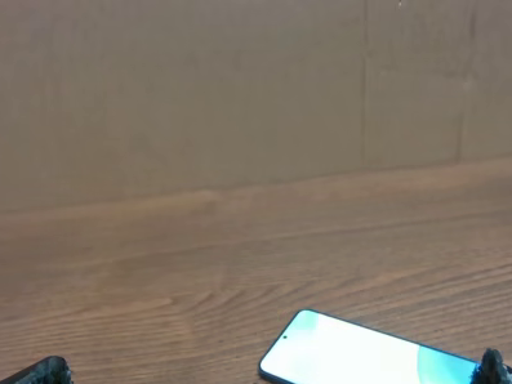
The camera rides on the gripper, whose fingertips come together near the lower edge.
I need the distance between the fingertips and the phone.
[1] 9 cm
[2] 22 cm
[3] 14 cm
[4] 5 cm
[2]
